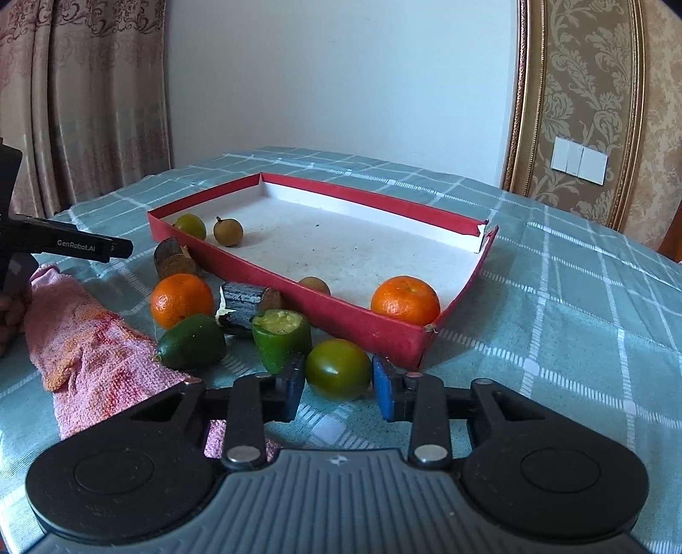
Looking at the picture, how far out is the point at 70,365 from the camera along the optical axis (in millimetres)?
140

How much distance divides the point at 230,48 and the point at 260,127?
332mm

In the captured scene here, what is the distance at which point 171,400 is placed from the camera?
0.077m

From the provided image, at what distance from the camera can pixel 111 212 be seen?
414 mm

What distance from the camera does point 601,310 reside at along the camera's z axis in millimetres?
235

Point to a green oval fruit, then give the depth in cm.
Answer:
(192, 342), 15.9 cm

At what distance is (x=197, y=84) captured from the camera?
3.070ft

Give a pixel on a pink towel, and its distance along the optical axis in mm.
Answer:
(93, 354), 147 mm

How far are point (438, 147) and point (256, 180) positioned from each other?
619mm

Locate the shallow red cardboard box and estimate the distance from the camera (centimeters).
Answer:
(367, 318), 17.7 centimeters

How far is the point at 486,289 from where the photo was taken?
10.19 inches

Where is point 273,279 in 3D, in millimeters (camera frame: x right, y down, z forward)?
(-42, -3, 206)

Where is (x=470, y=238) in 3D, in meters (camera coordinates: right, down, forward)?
(0.137, -0.047, 0.307)

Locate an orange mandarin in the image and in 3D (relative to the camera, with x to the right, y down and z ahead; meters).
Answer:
[181,298], at (-0.098, 0.009, 0.184)

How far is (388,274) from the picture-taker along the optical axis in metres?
0.272

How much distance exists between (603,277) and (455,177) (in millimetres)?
383

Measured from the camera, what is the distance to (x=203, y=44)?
0.845 meters

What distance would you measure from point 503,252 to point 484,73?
26.94 inches

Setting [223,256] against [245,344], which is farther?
[223,256]

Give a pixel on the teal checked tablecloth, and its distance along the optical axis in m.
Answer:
(554, 340), 0.203 m

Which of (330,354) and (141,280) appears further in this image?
(141,280)

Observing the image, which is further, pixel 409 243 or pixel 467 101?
pixel 467 101
